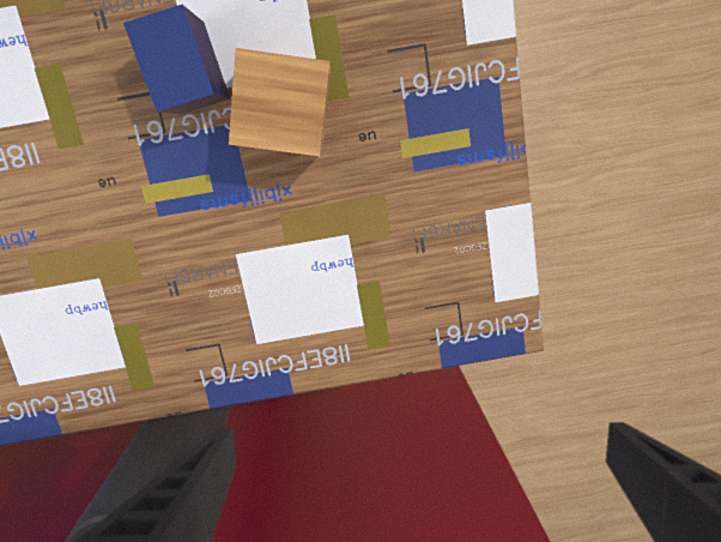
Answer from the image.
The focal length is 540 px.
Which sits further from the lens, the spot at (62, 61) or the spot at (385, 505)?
the spot at (385, 505)
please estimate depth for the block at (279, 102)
33.6cm
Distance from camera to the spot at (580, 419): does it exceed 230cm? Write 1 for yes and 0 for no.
0
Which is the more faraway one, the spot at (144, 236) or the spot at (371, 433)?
the spot at (371, 433)
